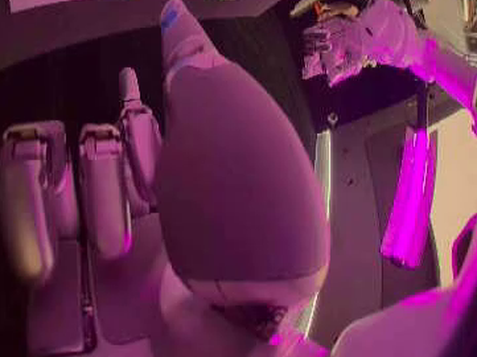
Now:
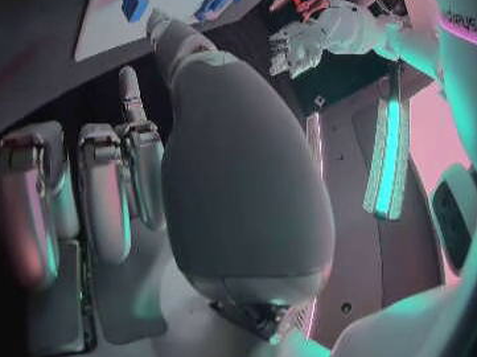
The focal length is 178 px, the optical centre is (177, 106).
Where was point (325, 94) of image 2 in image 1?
[340, 112]
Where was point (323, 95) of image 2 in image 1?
[337, 113]
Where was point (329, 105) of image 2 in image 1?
[342, 124]
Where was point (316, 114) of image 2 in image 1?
[327, 132]
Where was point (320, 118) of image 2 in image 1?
[331, 137]
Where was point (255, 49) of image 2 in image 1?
[271, 54]
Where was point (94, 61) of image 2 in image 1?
[52, 20]
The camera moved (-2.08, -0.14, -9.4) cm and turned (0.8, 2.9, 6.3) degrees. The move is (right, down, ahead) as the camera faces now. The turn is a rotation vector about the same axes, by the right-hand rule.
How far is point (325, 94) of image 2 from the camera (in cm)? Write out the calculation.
In image 1: (340, 112)
Lens distortion: too large to triangulate
Depth by eye ~ 221.9 cm
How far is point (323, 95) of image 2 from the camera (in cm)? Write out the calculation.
In image 1: (337, 113)
Lens distortion: too large to triangulate
Depth by eye ~ 225.4 cm
